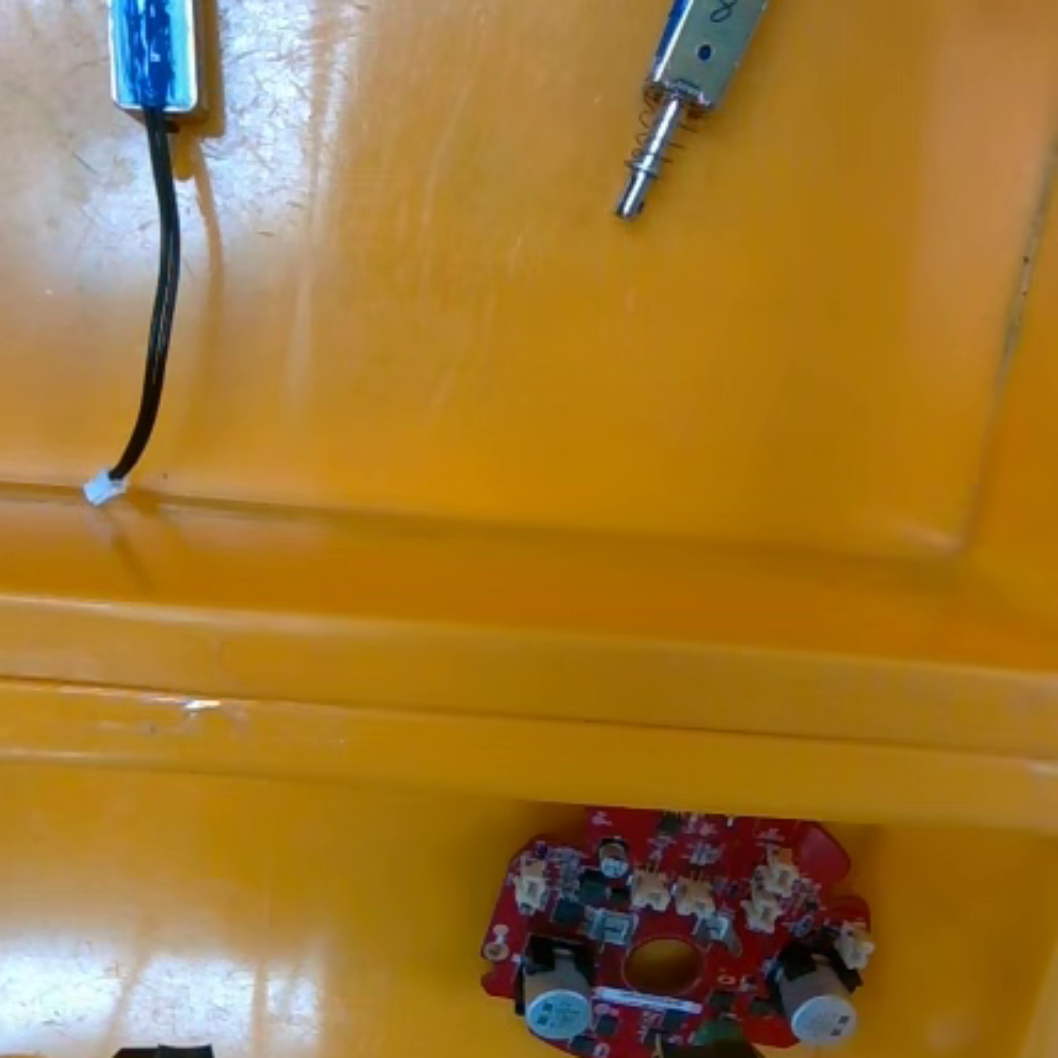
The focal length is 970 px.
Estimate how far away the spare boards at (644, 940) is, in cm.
23.0
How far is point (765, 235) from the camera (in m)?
0.202
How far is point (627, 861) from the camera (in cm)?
22.6
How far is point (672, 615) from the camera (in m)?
0.171
